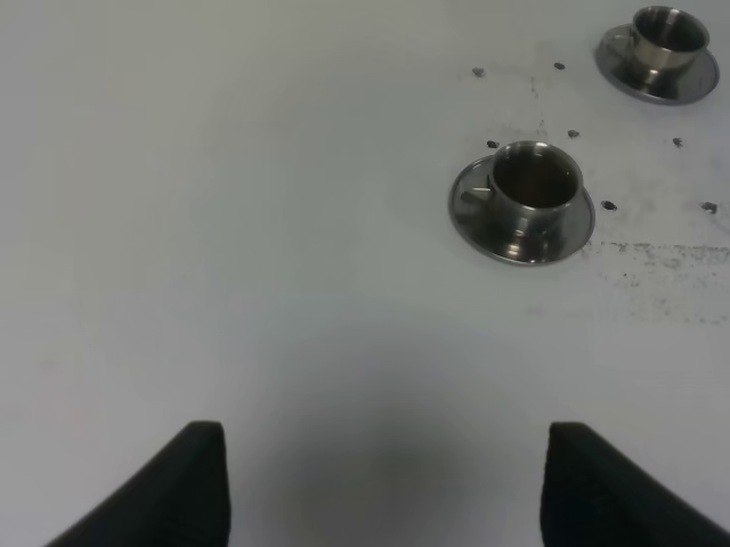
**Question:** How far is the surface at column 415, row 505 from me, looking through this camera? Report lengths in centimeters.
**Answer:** 35.2

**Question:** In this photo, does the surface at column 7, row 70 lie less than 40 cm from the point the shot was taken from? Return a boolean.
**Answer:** false

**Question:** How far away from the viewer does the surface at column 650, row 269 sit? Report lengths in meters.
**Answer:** 0.438

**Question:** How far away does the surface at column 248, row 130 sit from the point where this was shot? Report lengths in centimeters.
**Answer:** 49.1

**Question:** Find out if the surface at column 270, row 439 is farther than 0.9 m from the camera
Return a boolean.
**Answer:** false

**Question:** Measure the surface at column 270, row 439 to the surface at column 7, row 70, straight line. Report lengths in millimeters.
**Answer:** 352

